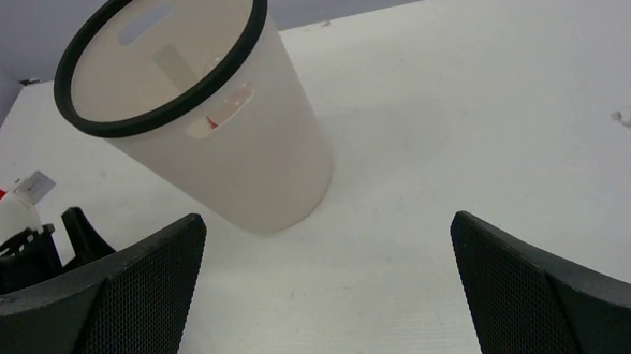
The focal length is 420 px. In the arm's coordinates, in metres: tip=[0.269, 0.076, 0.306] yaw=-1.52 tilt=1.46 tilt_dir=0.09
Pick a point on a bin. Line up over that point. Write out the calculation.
Bin: at (238, 147)
Spot straight below the gripper: (431, 350)
Gap right in the picture ≈ -0.119 m
Gap up in the picture ≈ 0.134 m
Picture right, in the arm's axes = (cos(yaw), sin(yaw)) = (cos(-1.52), sin(-1.52)) = (0.051, -0.999)
Picture up, in the arm's axes = (-sin(yaw), cos(yaw)) = (0.999, 0.051)
Move = gap right * picture right + gap up * picture up = -0.119 * (0.051, -0.999) + 0.134 * (0.999, 0.051) = (0.128, 0.126) m
New position = tip + move = (0.269, 0.076) + (0.128, 0.126) = (0.397, 0.202) m
Length of the move = sqrt(0.128^2 + 0.126^2) = 0.180 m
Lined up to begin with (within 0.02 m)? 0.180 >= 0.02, so no
